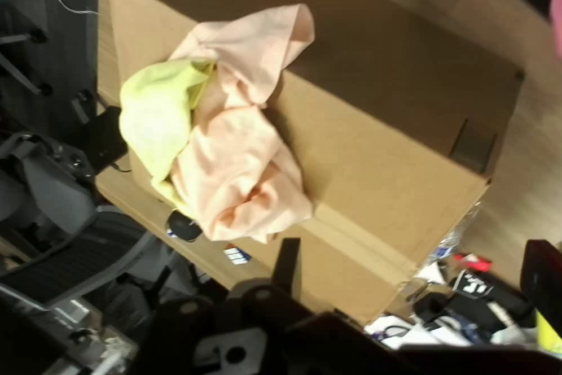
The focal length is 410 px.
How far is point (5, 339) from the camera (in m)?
2.757
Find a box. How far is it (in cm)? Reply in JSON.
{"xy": [392, 102], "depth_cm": 43.1}
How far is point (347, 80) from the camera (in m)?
0.433
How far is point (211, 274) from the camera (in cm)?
143.8
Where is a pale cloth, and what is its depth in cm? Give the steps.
Location: (234, 171)
Opposite edges: (239, 237), (242, 18)
Size in the image = sqrt((242 - 239)**2 + (237 - 18)**2) = 219 px
Actual size ~ 23.9 cm
Distance = focal length * actual size / size in the image = 410 * 23.9 / 219 = 44.7 cm
